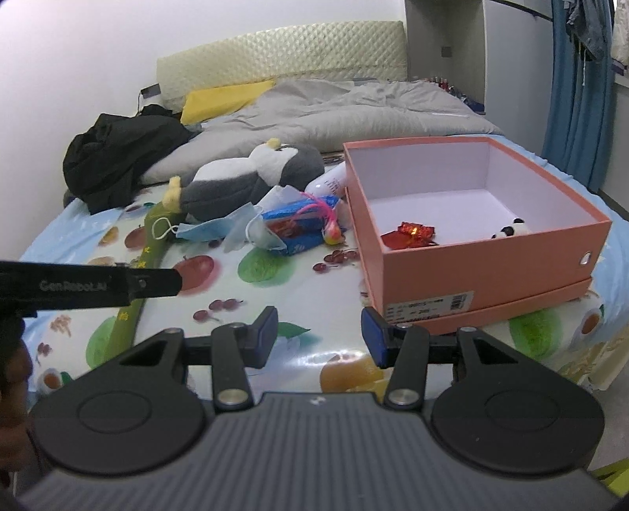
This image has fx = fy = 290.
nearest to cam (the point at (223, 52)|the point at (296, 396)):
the point at (296, 396)
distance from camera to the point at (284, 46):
1699 millimeters
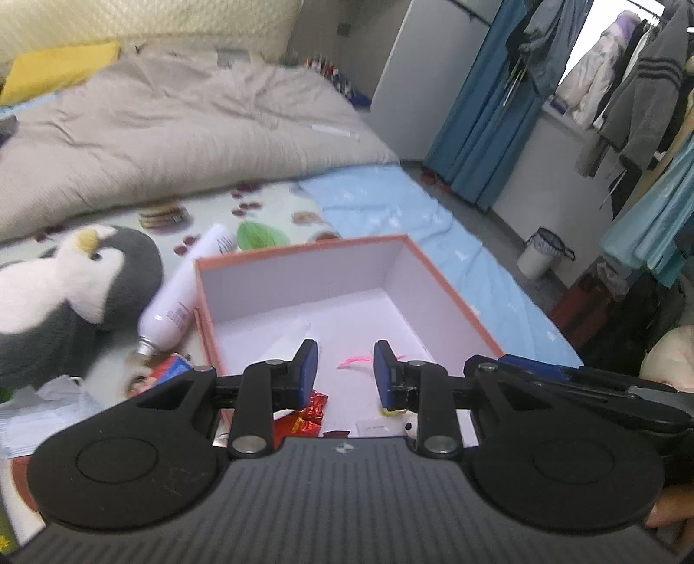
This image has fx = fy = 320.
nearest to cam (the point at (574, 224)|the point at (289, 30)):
the point at (289, 30)
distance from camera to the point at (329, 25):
1607 millimeters
